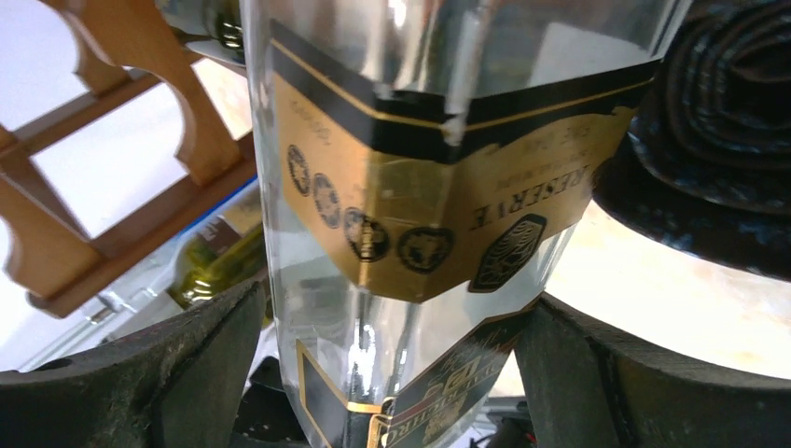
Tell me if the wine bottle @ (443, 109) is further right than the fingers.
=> yes
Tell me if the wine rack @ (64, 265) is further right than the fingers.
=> no
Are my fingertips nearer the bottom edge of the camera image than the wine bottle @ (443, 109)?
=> Yes.
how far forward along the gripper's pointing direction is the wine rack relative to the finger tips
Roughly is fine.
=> About 5 centimeters along the axis.
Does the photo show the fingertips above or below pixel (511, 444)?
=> In the photo, the fingertips are above pixel (511, 444).
